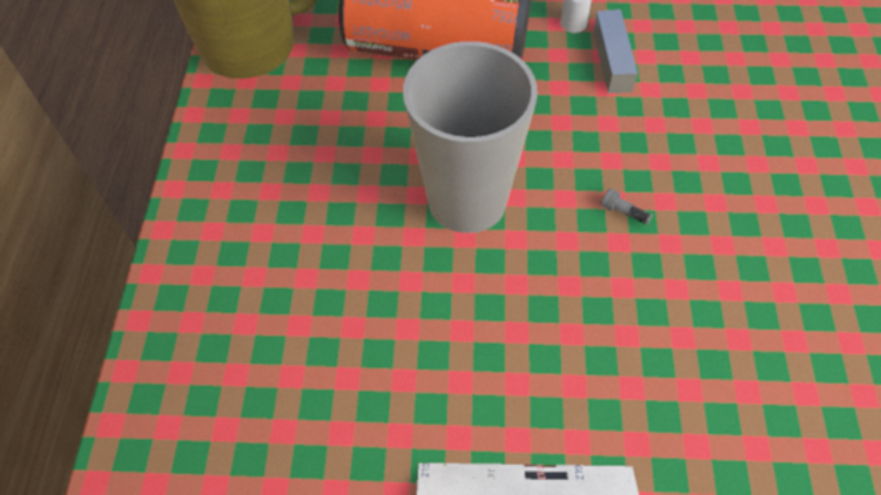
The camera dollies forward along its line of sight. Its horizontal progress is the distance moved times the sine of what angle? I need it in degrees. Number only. 31
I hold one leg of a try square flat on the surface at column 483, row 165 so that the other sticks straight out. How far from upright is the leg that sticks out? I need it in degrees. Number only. 84
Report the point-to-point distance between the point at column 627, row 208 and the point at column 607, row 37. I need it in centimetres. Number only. 13.6
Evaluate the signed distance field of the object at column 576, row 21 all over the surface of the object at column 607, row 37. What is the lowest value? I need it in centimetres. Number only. 0.6
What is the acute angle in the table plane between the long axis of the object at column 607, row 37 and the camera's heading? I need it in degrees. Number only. 2
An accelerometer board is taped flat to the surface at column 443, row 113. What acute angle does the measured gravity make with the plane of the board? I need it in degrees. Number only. 6
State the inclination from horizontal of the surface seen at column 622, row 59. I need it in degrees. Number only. 0
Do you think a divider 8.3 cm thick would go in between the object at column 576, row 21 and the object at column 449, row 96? Yep.
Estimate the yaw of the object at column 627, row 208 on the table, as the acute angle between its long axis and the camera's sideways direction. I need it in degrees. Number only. 35
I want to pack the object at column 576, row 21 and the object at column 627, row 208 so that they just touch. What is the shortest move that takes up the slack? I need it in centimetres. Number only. 14.5
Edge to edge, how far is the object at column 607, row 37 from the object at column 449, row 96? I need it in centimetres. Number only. 10.5
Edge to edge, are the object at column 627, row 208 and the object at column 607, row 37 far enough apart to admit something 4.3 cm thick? Yep.
